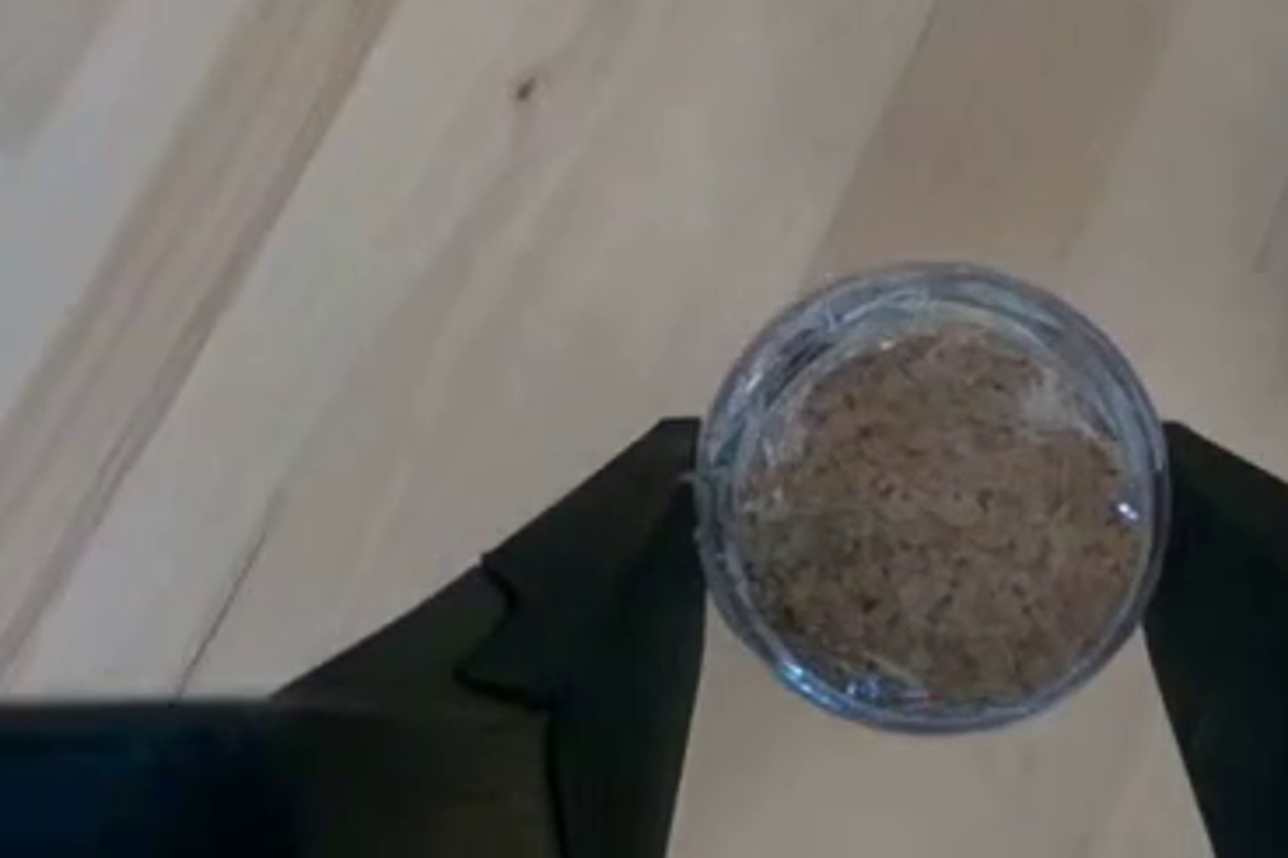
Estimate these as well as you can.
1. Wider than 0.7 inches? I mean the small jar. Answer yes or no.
Yes.
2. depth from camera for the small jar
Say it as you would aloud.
Three inches.
